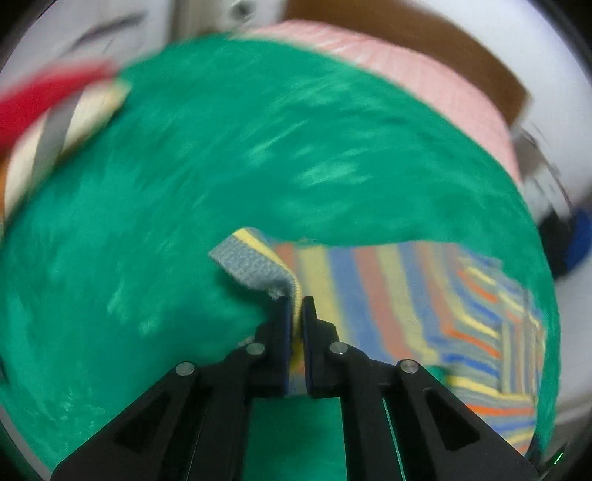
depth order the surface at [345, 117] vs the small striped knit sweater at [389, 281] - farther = the surface at [345, 117]
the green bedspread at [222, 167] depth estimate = 21.5 cm
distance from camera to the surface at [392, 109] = 44.5 cm
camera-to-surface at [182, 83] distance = 29.1 cm
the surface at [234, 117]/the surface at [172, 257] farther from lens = the surface at [234, 117]
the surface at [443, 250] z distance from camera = 24.8 cm
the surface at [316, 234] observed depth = 20.5 cm
